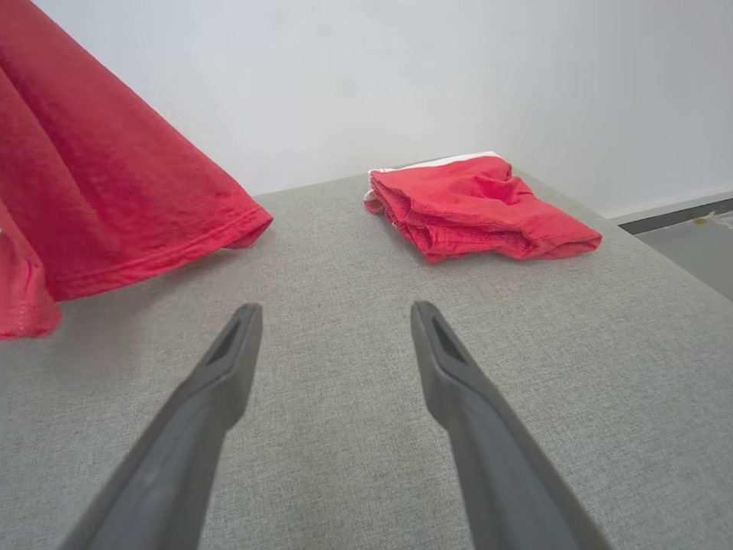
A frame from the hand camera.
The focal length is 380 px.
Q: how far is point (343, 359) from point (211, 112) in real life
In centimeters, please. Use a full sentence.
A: Between point (211, 112) and point (343, 359), the distance is 49.7 centimeters.
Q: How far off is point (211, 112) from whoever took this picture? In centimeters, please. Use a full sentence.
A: The distance between the lens and point (211, 112) is 56.8 centimeters.
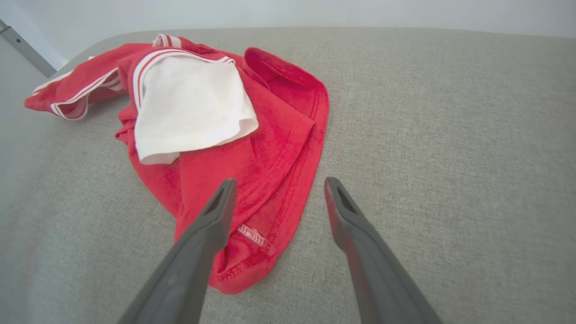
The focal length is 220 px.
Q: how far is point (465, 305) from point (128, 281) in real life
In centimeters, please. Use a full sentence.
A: Between point (128, 281) and point (465, 305), the distance is 24.2 centimeters.
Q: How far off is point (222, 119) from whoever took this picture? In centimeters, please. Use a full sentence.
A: The distance between the lens and point (222, 119) is 18.0 centimeters.
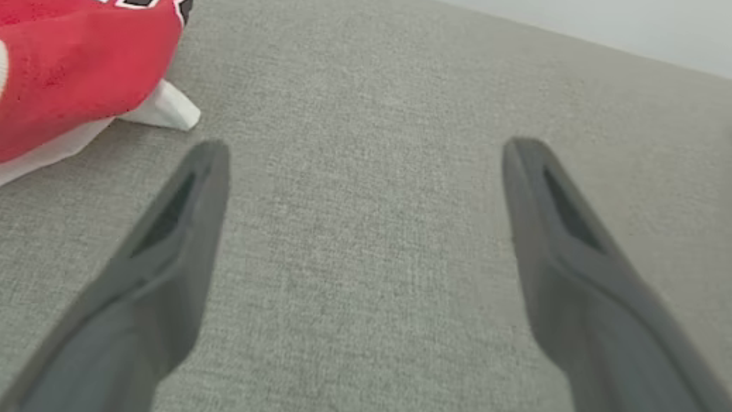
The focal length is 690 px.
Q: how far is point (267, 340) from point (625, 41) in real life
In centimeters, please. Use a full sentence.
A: Between point (625, 41) and point (267, 340), the distance is 58.1 centimeters.
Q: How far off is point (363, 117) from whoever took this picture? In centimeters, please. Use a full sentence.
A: The distance between the lens and point (363, 117) is 30.5 centimeters.
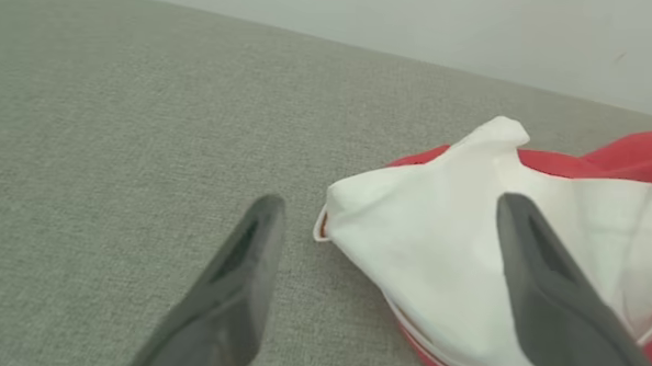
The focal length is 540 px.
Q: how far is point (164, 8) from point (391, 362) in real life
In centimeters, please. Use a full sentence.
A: Between point (391, 362) and point (164, 8), the distance is 38.2 centimeters.
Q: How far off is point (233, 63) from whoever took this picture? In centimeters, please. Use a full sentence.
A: The distance between the lens and point (233, 63) is 38.6 centimeters.
